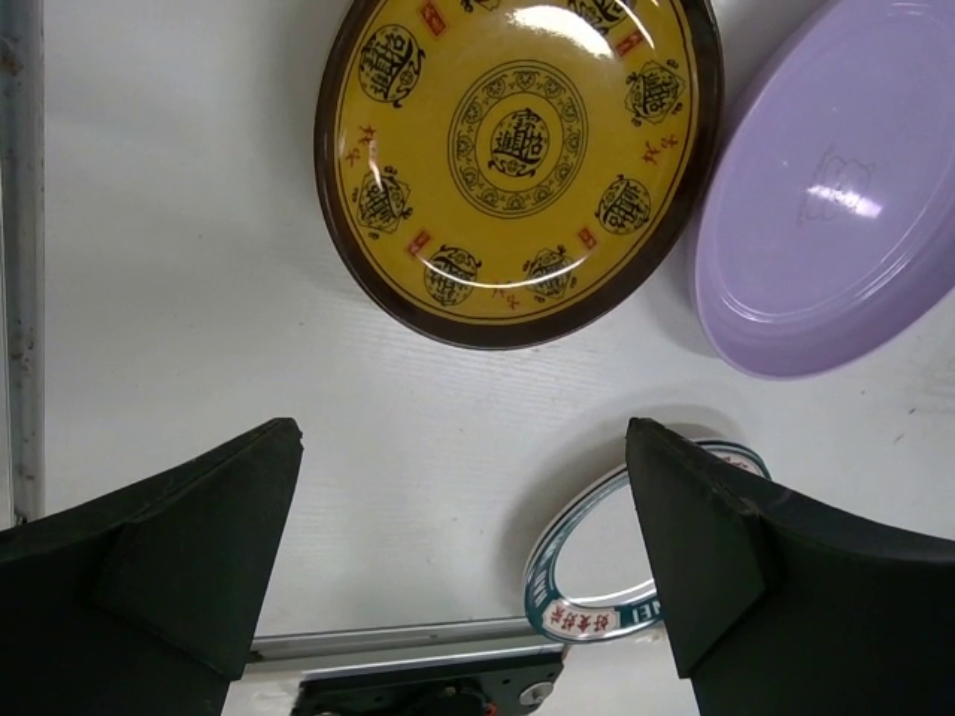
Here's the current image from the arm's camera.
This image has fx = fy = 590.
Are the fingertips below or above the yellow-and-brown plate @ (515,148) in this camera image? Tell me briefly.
The fingertips appear below the yellow-and-brown plate @ (515,148) in the camera image.
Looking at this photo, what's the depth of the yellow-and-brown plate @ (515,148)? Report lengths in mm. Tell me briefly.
208 millimetres or so.
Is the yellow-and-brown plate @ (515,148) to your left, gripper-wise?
No.
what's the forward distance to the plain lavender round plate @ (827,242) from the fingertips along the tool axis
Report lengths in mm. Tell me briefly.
156 millimetres forward.
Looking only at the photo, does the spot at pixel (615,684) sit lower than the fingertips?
Yes.
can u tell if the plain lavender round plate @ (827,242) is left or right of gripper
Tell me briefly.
Confirmed: right.
